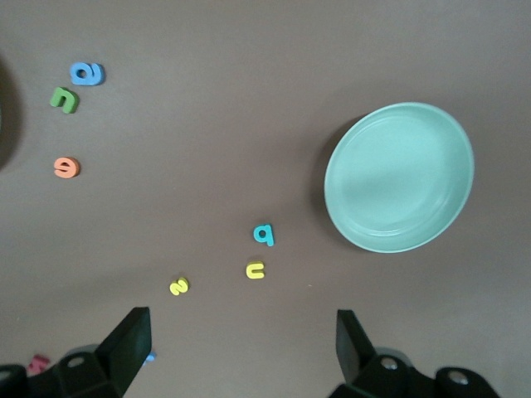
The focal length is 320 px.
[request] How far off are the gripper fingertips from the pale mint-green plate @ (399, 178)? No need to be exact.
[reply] 341 mm
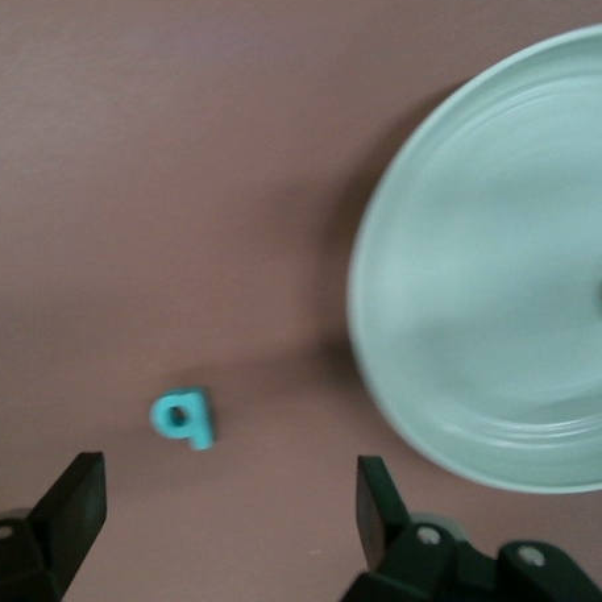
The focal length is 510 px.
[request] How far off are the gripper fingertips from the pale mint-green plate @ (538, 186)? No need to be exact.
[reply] 172 mm
